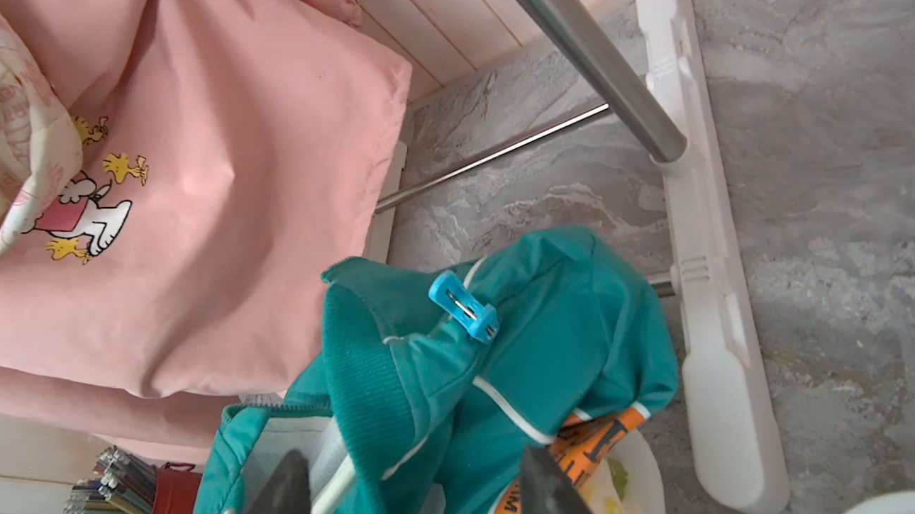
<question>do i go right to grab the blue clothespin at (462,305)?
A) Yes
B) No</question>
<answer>A)</answer>
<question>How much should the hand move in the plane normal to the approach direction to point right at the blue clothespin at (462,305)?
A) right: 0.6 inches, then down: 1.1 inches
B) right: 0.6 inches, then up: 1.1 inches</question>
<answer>A)</answer>
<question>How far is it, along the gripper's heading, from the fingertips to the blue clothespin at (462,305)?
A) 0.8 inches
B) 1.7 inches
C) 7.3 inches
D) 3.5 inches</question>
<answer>D)</answer>
